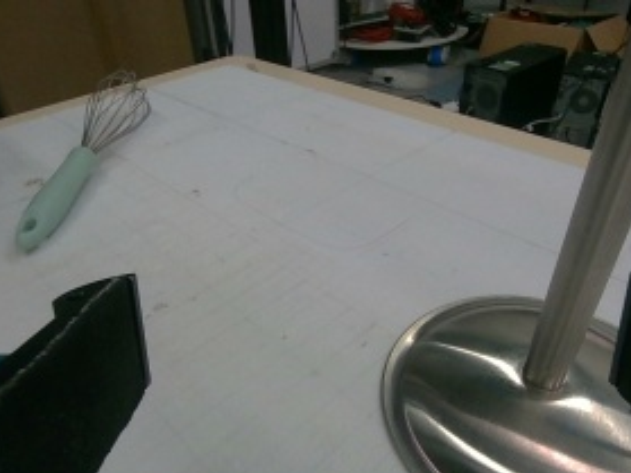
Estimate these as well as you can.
the depth move for the whisk to reach the pale green handle, relative to the camera, is closer
For it to be horizontally centred in the picture, the whisk would have to travel to the right.
The way the pale green handle must go, vertically in the frame, to land at the whisk is up.
To reach the horizontal middle of the picture, the pale green handle must slide right.
